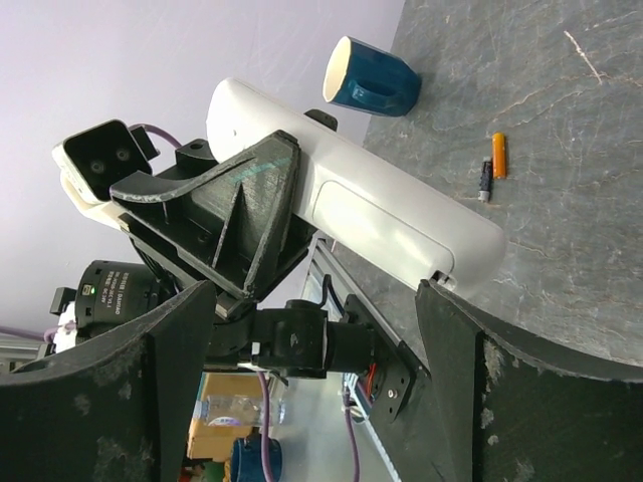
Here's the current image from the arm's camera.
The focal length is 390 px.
Do you think the spot at (487, 51) or the spot at (96, 318) is closer to the camera? The spot at (96, 318) is the nearer one.
What's the depth to the spot at (278, 49)? Round it. Roughly 64 centimeters.
Less than 30 centimeters between the lens and the spot at (432, 287)? Yes.
Tell me which of the spot at (64, 374) and the spot at (624, 141) sits nearer to the lens. The spot at (64, 374) is closer.
I need to know: is the spot at (379, 283) over 30 centimeters from the camera? Yes.
